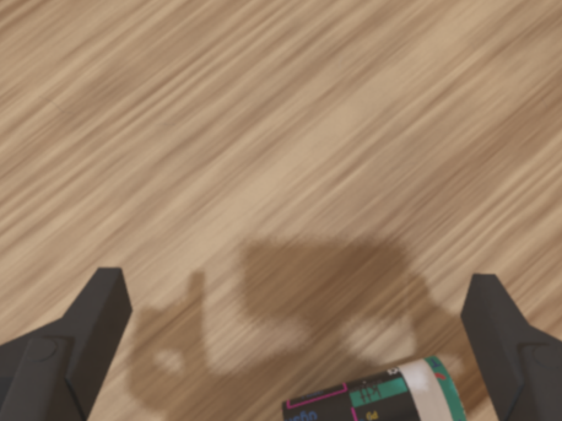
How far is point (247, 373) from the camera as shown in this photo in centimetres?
19.5

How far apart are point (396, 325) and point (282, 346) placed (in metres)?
0.048

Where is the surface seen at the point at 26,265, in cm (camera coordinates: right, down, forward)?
(-10.6, 2.3, 20.6)

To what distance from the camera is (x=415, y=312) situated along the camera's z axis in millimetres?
196

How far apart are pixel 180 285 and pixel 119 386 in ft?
0.153

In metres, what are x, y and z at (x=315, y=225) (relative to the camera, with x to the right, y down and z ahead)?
(0.015, 0.006, 0.203)

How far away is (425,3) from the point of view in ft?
0.713

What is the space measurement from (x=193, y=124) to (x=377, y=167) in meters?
0.082

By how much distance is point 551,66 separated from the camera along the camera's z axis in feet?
0.689

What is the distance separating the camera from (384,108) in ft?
0.689

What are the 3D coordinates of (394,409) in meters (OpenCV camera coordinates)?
(0.039, 0.068, 0.160)

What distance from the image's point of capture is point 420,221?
20.2cm

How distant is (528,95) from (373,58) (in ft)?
0.231

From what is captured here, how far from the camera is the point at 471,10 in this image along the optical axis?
0.708ft

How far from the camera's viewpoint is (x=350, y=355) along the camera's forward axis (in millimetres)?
194

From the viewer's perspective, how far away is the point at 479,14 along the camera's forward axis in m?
0.215

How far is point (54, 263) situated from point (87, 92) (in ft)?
0.247
